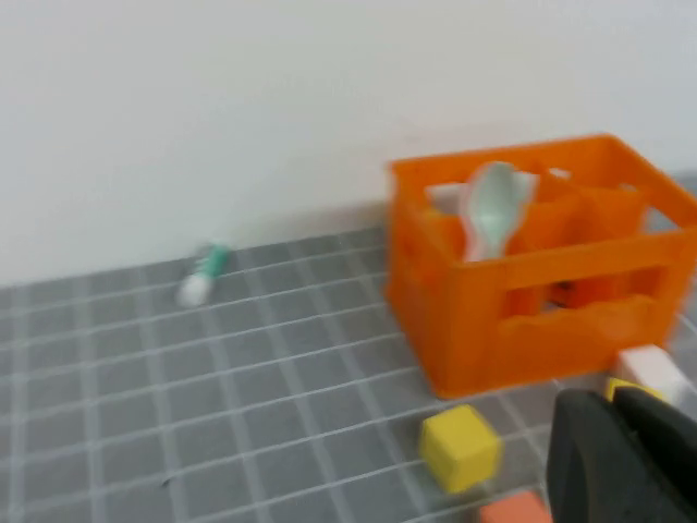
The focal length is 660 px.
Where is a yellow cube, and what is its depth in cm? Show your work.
Pixel: (459, 447)
Opposite edges: (438, 413), (483, 481)
Size in pixels = √((483 - 438)² + (481 - 413)²) = 82 px
Real size ≈ 5.1 cm
Depth = focal length × real size / size in pixels = 660 × 5.1 / 82 = 41.0 cm
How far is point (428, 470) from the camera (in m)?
0.433
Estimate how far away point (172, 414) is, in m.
0.454
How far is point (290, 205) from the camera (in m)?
0.596
